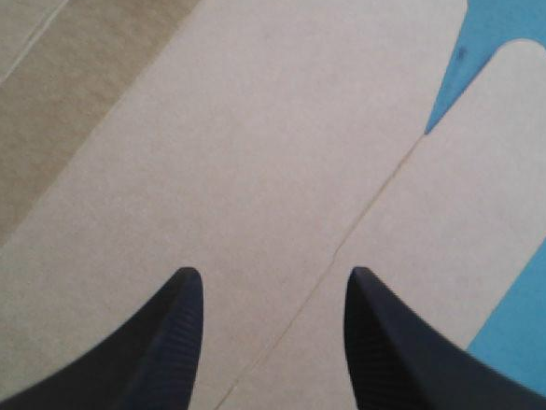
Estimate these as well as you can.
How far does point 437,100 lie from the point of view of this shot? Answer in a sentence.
Point 437,100 sits about 323 mm away.
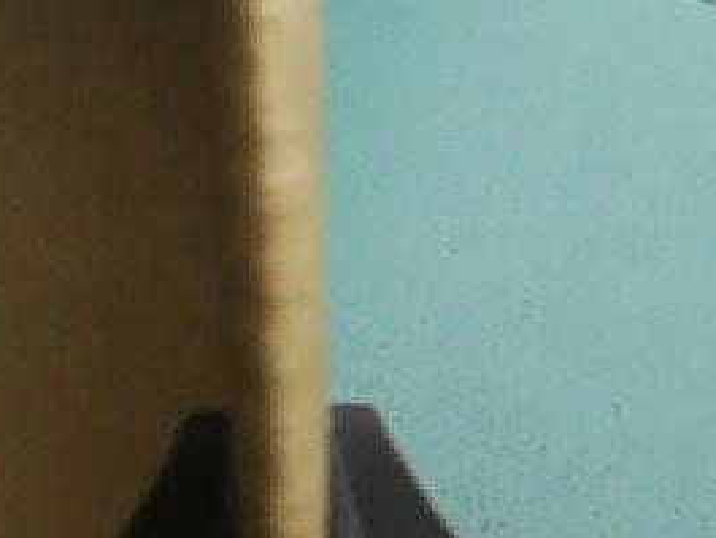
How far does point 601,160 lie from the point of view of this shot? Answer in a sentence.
Point 601,160 sits about 576 mm away.
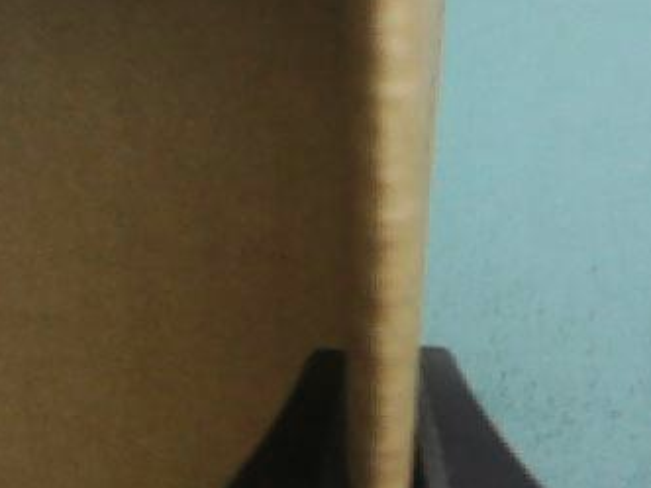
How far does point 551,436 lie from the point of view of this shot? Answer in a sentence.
Point 551,436 sits about 428 mm away.
